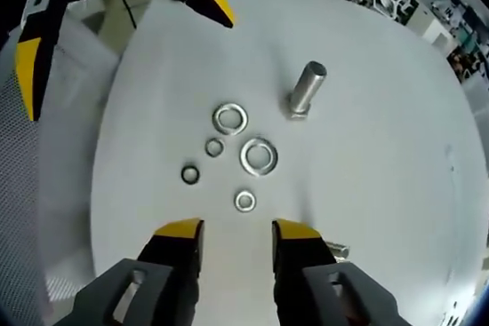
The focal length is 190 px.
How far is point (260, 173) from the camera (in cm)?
16.7
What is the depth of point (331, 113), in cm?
19.5
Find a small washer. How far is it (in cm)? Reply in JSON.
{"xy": [227, 107], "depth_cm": 19.4}
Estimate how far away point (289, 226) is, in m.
0.09
